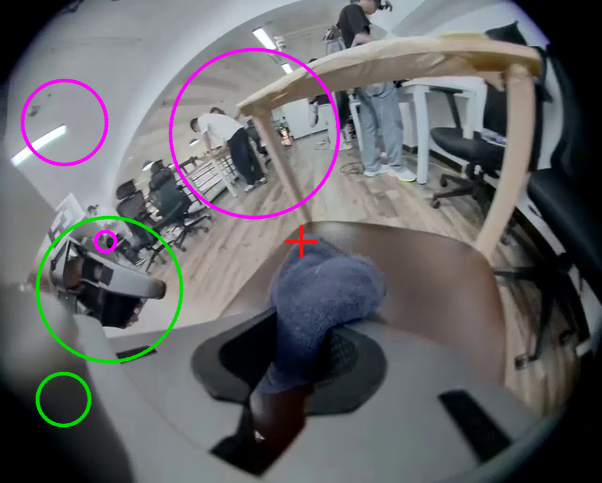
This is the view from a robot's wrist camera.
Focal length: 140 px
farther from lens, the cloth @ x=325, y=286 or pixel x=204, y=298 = pixel x=204, y=298
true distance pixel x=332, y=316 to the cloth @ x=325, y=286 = 0.017 meters
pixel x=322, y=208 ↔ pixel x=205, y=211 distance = 2.291 meters
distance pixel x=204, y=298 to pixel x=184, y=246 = 1.117 meters
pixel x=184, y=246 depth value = 1.570 meters
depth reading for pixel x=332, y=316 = 0.068 meters
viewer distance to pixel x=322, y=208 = 1.090 meters
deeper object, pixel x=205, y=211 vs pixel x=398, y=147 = pixel x=205, y=211
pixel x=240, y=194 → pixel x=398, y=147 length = 2.233 meters
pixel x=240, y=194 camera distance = 2.253 meters
